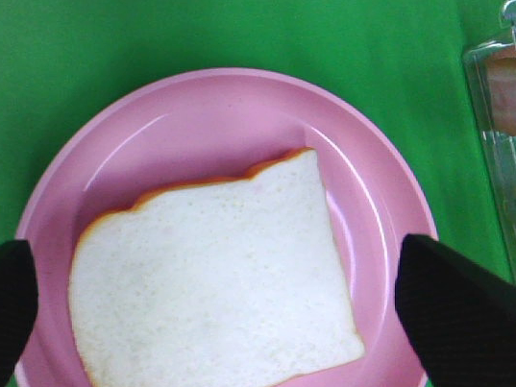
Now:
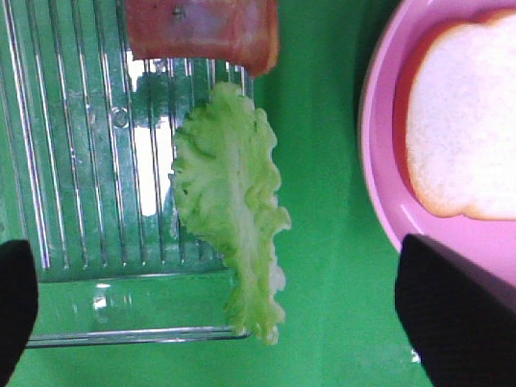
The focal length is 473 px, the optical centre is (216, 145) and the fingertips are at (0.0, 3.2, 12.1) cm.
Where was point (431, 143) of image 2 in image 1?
[107, 344]
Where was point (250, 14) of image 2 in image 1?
out of view
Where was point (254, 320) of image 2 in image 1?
out of view
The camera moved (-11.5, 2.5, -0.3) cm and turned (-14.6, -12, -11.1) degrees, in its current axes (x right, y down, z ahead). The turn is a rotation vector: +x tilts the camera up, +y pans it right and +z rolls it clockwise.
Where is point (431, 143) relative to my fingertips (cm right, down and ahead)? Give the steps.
Same point in image 1: (107, 344)
Lens distortion: small
With the camera's turn undone = (107, 344) rotated by (14.6, 12, 11.1) degrees = (190, 197)
Disparity in x = 190 - 431 = -241 px
Pixels from centre = 190 - 216 = -26 px
Depth = (focal length * move right - pixels from centre * move ahead) / disparity = (473 * (-11.5) - (-26) * (-0.3)) / (-241) = (-5439.5 - 7.8) / (-241) = -5447.3 / (-241) = 22.6 cm
Right of the camera = (x - centre x) * depth / focal length = (431 - 216) * 22.6 / 473 = 10.3 cm
Down from the camera = (y - centre y) * depth / focal length = (143 - 145) * 22.6 / 473 = -0.1 cm
From the fingertips = (right, down, depth) - fingertips = (10.3, -0.1, 22.6) - (0.0, 3.2, 12.1) = (10.3, -3.3, 10.5) cm
Would the fingertips close on that exact spot? no
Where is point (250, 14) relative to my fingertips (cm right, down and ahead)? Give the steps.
Same point in image 1: out of view, so can't triangulate
Estimated depth ≈ 17.3 cm
Right of the camera = (x - centre x) * depth / focal length = (250 - 216) * 17.3 / 473 = 1.2 cm
Down from the camera = (y - centre y) * depth / focal length = (14 - 145) * 17.3 / 473 = -4.8 cm
From the fingertips = (right, down, depth) - fingertips = (1.2, -4.8, 17.3) - (0.0, 3.2, 12.1) = (1.2, -8.0, 5.2) cm
Would the fingertips close on that exact spot? no
